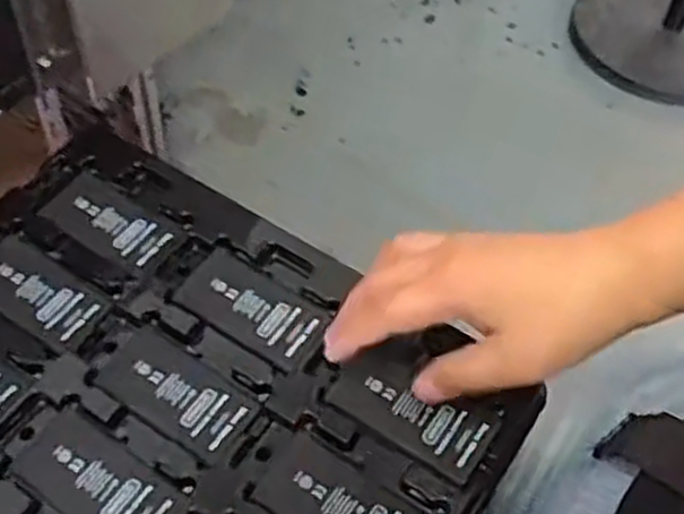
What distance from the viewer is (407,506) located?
42.2cm

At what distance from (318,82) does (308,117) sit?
0.07 meters

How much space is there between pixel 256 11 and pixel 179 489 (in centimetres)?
116.8

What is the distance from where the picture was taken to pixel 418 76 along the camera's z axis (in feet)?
4.68

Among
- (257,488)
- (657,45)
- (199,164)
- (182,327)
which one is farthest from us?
(657,45)

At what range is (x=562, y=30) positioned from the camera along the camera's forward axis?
1526 mm

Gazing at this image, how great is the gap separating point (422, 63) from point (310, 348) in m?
1.06

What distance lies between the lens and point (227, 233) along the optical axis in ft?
1.68

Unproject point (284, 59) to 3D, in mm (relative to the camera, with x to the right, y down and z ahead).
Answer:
(-95, -325, 1409)

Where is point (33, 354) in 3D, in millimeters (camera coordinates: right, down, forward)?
(-169, 53, 467)

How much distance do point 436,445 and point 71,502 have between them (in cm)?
18.5

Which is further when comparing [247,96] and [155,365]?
[247,96]

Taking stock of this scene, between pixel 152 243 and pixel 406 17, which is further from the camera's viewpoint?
pixel 406 17

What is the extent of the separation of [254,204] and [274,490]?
2.932 feet

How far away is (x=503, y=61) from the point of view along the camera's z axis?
1.49 metres

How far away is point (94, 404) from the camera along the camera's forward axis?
1.474ft

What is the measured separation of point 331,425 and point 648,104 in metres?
1.17

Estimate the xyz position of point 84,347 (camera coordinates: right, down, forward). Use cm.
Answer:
(-14.2, 5.0, 47.1)

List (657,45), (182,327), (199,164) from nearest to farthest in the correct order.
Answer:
(182,327), (199,164), (657,45)

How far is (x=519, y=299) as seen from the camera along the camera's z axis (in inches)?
14.39

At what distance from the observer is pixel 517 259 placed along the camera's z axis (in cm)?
37.0

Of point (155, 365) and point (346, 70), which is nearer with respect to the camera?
point (155, 365)

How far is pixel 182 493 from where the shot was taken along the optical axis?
427mm
